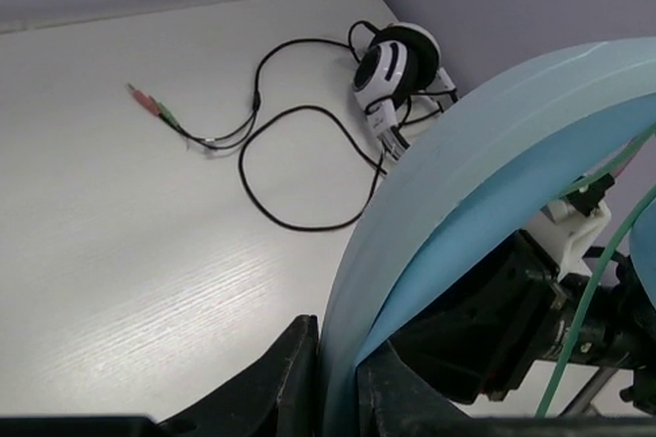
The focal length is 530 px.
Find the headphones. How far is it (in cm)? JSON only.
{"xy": [399, 67], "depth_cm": 65.7}
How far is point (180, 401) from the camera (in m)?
0.469
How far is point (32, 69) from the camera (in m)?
0.544
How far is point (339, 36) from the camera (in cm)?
77.5
